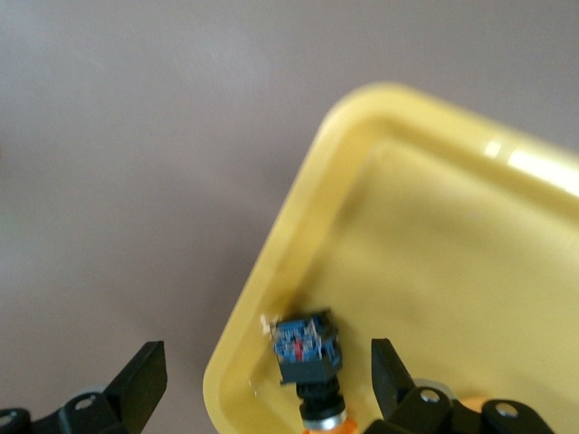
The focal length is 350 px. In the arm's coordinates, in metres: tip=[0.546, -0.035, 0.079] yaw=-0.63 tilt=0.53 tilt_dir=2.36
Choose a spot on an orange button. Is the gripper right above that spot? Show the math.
Orange button: at (310, 357)
Going straight down, the gripper lands at: (336, 301)
Offset right in the image ≈ -0.005 m
Offset up in the image ≈ -0.029 m
Image right, in the arm's axes = (cos(yaw), sin(yaw)) = (cos(-0.63), sin(-0.63)) = (0.808, -0.589)
Image up, in the arm's axes = (-sin(yaw), cos(yaw)) = (0.589, 0.808)
Move = offset right × image right + offset up × image up = -0.005 × (0.808, -0.589) + (-0.029) × (0.589, 0.808) = (-0.021, -0.020) m
Target = tip + move = (0.546, -0.035) + (-0.021, -0.020) = (0.525, -0.055) m
Length of the move = √((-0.021)² + (-0.020)²) = 0.029 m
Lined up (within 0.02 m)? 0.029 ≥ 0.02, so no
